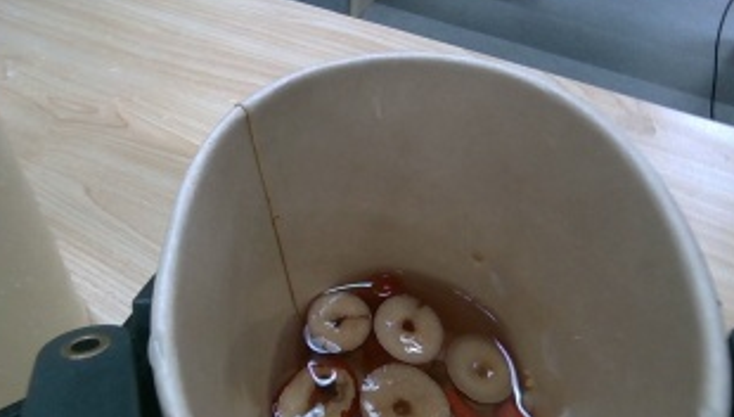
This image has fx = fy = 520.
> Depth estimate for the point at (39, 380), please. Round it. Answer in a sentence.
The distance from the camera to the point at (39, 380) is 2 inches.
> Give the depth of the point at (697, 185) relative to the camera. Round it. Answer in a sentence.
From the viewpoint of this photo, the point at (697, 185) is 12 inches away.
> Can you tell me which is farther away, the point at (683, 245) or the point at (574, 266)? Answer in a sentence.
Between the point at (683, 245) and the point at (574, 266), the object deeper in the scene is the point at (574, 266).
